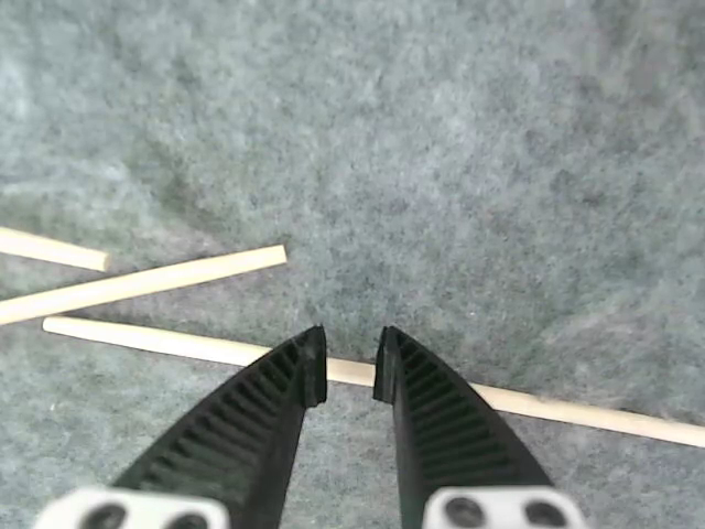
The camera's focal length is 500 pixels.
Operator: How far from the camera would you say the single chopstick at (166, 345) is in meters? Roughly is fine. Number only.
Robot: 0.13
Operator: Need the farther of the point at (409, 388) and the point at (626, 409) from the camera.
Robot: point at (626, 409)
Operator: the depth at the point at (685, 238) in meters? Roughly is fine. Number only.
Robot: 0.13
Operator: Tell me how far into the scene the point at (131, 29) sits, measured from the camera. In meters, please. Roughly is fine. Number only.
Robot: 0.11
